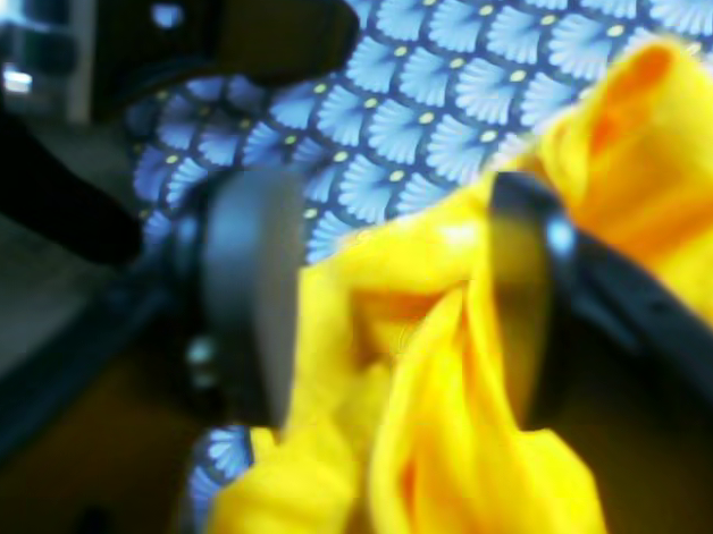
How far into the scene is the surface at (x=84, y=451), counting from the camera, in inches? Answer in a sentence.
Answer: The camera sees the surface at (x=84, y=451) at a depth of 2.8 inches.
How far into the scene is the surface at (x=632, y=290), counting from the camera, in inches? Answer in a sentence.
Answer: The camera sees the surface at (x=632, y=290) at a depth of 3.1 inches.
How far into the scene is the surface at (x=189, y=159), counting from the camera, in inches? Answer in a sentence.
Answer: The camera sees the surface at (x=189, y=159) at a depth of 11.4 inches.
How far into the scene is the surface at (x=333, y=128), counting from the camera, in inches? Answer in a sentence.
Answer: The camera sees the surface at (x=333, y=128) at a depth of 10.5 inches.
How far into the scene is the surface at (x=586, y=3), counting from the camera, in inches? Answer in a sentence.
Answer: The camera sees the surface at (x=586, y=3) at a depth of 9.3 inches.
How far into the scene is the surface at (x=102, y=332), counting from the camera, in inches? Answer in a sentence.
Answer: The camera sees the surface at (x=102, y=332) at a depth of 3.1 inches.
